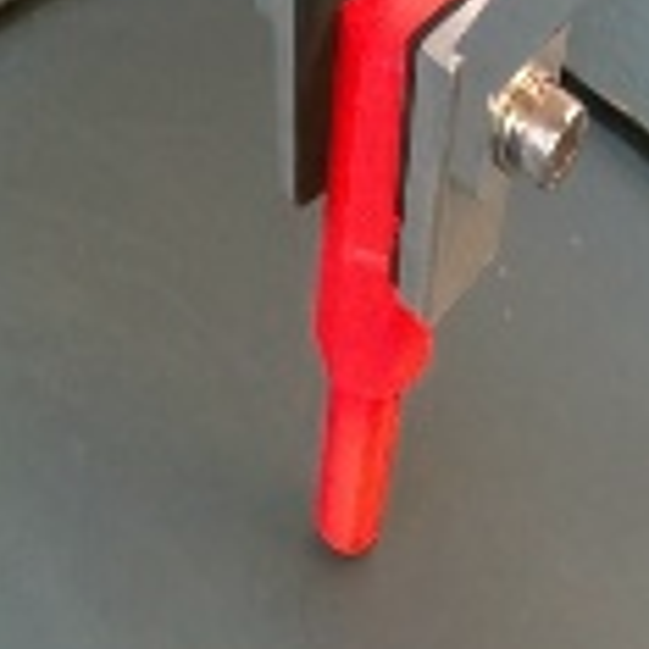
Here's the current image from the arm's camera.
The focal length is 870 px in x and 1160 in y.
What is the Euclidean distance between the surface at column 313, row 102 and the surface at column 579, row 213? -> 0.147 m
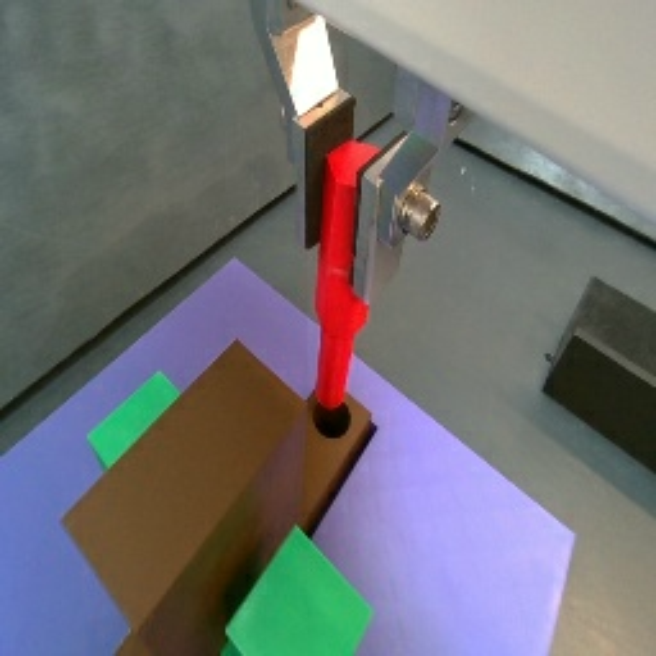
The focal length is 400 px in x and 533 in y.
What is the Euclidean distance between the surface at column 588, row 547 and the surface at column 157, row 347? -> 0.273 m
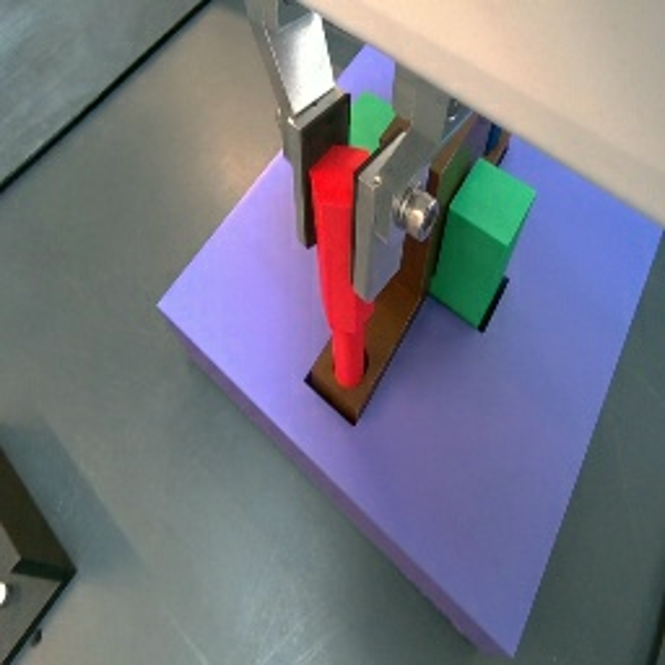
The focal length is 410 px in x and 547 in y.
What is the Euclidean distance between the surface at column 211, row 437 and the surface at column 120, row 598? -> 0.086 m
